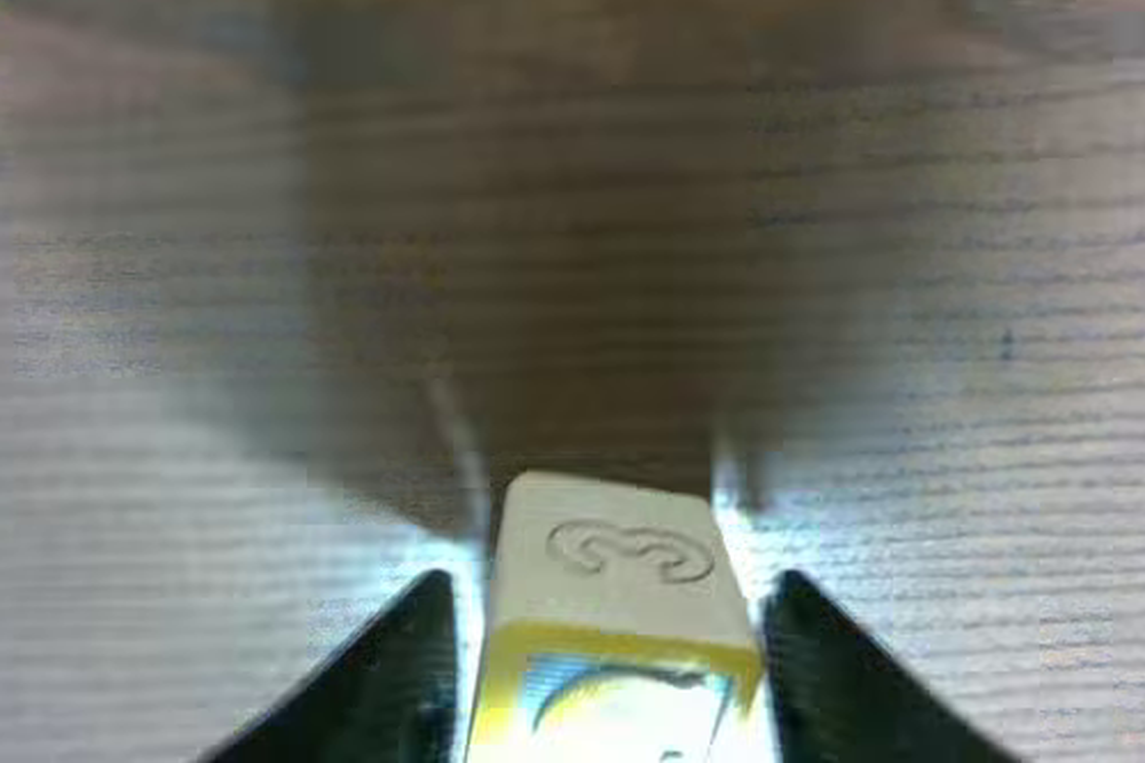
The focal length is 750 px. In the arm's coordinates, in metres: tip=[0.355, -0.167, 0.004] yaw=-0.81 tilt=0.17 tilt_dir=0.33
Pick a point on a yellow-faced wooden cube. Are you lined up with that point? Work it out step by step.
Yellow-faced wooden cube: pixel (612, 603)
Where the gripper would land: (597, 614)
Gap right in the picture: about 0.001 m
Gap up in the picture: about 0.009 m
Picture right, in the arm's axes = (cos(yaw), sin(yaw)) = (cos(-0.81), sin(-0.81)) = (0.689, -0.724)
Picture up, in the arm's axes = (-sin(yaw), cos(yaw)) = (0.724, 0.689)
Move = gap right * picture right + gap up * picture up = 0.001 * (0.689, -0.724) + 0.009 * (0.724, 0.689) = (0.007, 0.005) m
Target = tip + move = (0.355, -0.167) + (0.007, 0.005) = (0.362, -0.162) m
Distance to move = sqrt(0.007^2 + 0.005^2) = 0.009 m
Lined up (within 0.02 m)? 0.009 < 0.02, so yes
